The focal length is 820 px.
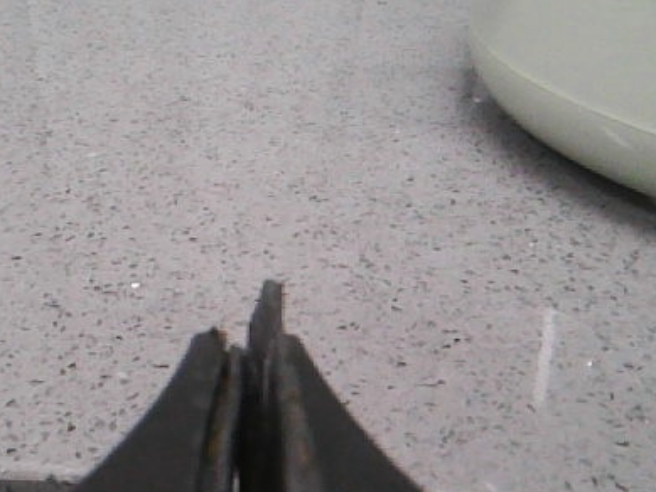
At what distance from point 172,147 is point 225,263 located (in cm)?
8.3

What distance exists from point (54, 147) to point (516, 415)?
7.66 inches

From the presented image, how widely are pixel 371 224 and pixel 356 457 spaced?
19.6 centimetres

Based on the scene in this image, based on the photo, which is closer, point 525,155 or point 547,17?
point 547,17

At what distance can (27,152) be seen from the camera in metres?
0.30

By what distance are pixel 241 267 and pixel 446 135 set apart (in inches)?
5.22

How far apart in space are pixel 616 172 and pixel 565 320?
2.82 inches

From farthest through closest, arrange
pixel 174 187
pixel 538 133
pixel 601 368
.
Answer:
pixel 538 133, pixel 174 187, pixel 601 368

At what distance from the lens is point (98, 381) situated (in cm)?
20.3

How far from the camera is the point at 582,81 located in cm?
28.1

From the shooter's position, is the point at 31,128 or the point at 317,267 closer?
the point at 317,267

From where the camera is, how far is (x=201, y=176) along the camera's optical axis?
0.977 ft

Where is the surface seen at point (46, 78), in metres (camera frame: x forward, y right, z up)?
(0.362, -0.127, 0.076)

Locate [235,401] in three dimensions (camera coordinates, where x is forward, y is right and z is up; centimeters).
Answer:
(11.5, -1.3, -2.1)

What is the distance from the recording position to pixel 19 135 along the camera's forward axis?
0.31m

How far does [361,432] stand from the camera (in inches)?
3.64

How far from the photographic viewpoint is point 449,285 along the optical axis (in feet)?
0.83

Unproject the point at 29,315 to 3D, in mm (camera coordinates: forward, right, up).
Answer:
(221, -81, -19)

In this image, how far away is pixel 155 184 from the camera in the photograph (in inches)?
11.41

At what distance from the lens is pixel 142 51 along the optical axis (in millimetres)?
402

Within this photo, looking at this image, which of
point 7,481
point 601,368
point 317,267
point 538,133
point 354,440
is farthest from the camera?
point 538,133

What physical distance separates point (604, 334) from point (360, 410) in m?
0.08

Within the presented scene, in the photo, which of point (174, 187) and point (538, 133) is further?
point (538, 133)
